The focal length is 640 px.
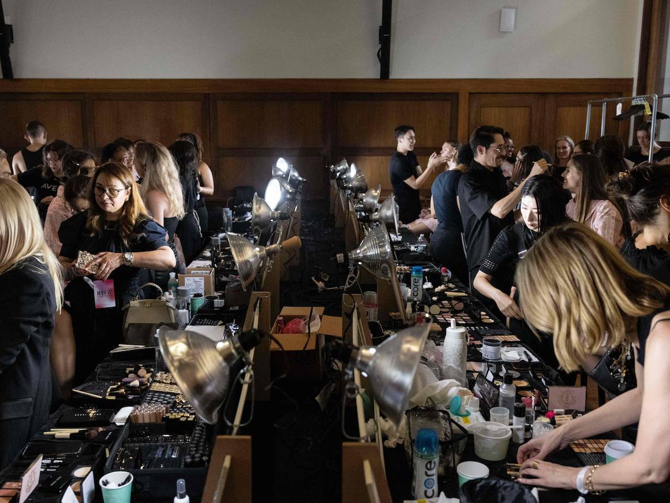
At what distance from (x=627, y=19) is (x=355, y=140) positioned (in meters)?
3.97

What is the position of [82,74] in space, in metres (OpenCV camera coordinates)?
(-3.50, -2.44, 8.83)

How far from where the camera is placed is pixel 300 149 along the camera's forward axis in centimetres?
922

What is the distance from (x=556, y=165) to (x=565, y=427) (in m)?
6.86

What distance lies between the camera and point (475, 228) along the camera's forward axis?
4502 millimetres

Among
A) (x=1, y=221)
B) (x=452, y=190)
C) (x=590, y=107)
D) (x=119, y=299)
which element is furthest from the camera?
(x=590, y=107)

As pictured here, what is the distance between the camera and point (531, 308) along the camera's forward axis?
1.75 meters

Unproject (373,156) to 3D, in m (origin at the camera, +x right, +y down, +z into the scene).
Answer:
(0.56, -1.37, 9.30)

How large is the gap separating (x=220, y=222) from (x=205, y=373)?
24.3ft

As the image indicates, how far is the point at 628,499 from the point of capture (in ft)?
6.01

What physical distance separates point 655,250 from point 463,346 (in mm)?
885

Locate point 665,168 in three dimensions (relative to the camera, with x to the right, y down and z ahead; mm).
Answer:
(1399, -352, 2754)

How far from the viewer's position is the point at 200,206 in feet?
22.3

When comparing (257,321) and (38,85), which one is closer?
(257,321)

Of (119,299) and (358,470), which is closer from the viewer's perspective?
(358,470)

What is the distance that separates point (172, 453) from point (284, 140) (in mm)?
7566

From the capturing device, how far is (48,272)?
7.79 ft

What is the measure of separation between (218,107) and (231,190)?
1191 millimetres

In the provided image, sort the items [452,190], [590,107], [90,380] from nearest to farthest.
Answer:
1. [90,380]
2. [452,190]
3. [590,107]

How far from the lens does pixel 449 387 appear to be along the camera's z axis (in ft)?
7.90

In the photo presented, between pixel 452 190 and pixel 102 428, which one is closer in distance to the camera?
pixel 102 428

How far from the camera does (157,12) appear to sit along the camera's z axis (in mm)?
8687

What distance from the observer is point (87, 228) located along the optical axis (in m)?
3.46
